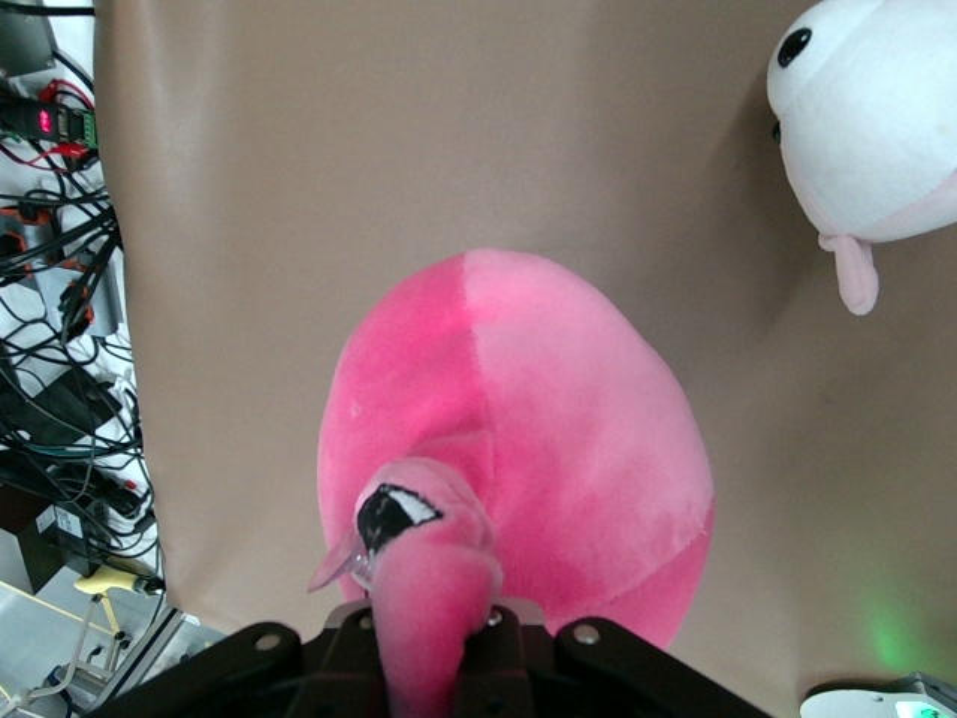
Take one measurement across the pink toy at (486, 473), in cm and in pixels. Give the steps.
Real size ≈ 12.0 cm
Endpoints: (323, 525), (690, 410)
Size in the image = √((690 − 323)² + (525 − 410)²) = 385 px
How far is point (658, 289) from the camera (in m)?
0.460
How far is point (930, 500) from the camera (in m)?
0.496
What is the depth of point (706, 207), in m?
0.413
